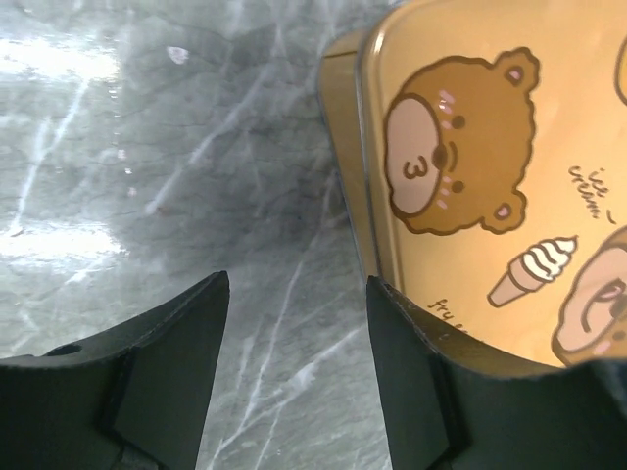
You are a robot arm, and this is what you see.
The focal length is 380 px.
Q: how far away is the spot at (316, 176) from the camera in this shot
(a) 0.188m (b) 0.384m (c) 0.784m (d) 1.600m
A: (a) 0.188m
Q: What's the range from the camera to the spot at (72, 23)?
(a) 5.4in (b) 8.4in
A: (a) 5.4in
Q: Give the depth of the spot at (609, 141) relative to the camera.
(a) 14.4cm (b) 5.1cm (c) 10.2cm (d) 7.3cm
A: (a) 14.4cm
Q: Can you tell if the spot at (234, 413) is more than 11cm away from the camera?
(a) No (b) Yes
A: (b) Yes
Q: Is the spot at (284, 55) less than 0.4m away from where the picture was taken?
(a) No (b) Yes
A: (b) Yes
